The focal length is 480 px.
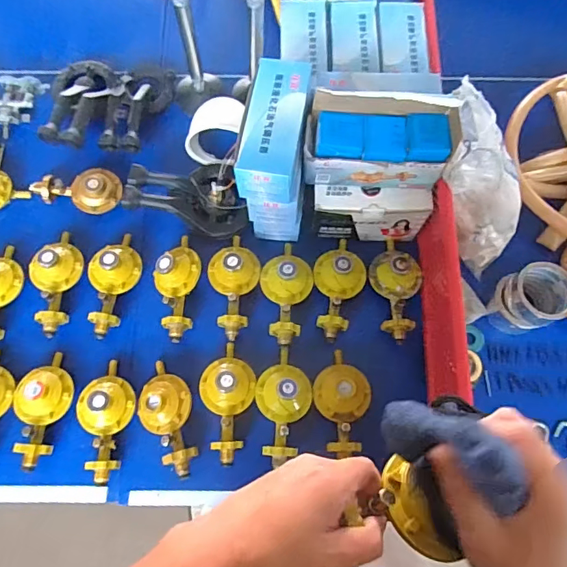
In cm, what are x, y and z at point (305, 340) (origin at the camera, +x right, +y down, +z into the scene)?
(3.6, 9.3, 78.0)

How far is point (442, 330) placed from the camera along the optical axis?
698 mm

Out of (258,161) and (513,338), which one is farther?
(513,338)

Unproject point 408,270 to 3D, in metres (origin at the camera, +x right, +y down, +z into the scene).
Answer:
(0.193, -0.020, 0.741)

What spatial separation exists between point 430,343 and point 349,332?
0.128 meters

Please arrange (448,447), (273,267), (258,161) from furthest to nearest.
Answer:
(273,267) > (258,161) > (448,447)

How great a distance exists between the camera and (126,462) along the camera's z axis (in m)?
0.705

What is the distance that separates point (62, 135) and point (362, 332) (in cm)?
60.9

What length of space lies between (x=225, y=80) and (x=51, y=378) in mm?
626

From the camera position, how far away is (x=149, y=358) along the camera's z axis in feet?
2.537

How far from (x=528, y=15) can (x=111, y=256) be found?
40.97 inches

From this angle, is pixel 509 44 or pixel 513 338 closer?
pixel 513 338

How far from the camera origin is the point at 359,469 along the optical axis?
0.349 m

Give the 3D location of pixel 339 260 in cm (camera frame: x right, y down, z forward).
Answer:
(8.7, -3.5, 74.9)

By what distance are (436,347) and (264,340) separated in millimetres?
264

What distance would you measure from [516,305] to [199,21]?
0.876 m

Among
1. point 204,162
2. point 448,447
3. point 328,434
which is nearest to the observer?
point 448,447

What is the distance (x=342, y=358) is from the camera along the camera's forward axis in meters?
0.758

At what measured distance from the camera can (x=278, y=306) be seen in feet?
2.528

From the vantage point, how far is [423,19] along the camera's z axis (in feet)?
2.630

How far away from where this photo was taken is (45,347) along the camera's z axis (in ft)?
2.455

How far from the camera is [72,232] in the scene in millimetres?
846
